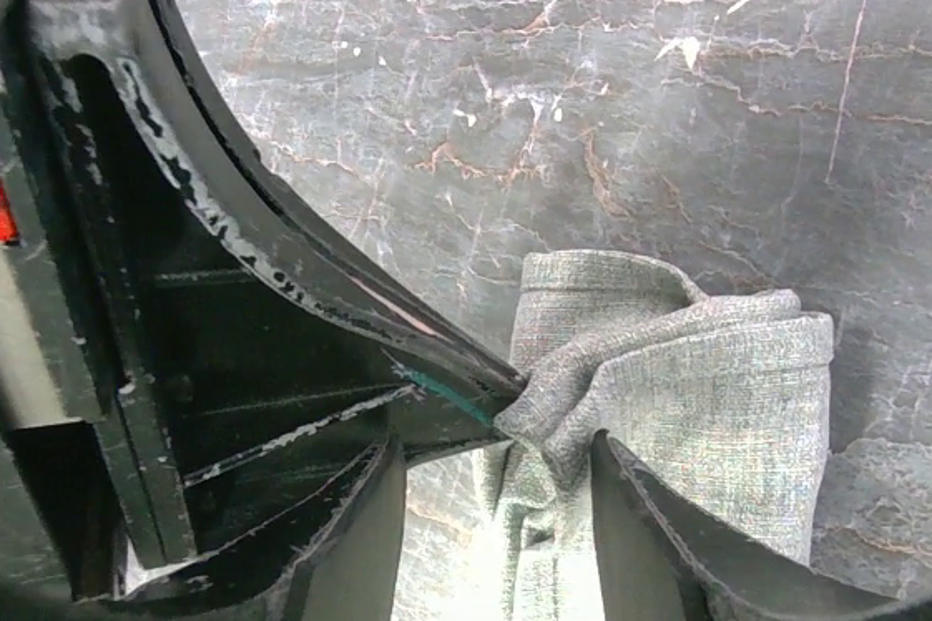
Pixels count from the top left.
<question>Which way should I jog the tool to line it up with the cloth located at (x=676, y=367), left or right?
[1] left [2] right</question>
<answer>[2] right</answer>
